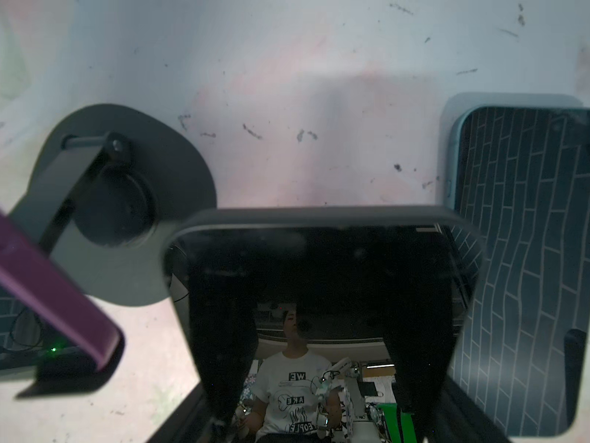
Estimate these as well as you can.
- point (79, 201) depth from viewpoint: 10 centimetres.
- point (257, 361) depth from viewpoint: 7 centimetres.
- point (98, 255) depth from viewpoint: 13 centimetres.
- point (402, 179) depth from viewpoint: 11 centimetres.
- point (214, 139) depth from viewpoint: 12 centimetres.
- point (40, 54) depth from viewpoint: 12 centimetres.
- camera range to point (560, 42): 11 centimetres.
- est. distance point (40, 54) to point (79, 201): 7 centimetres.
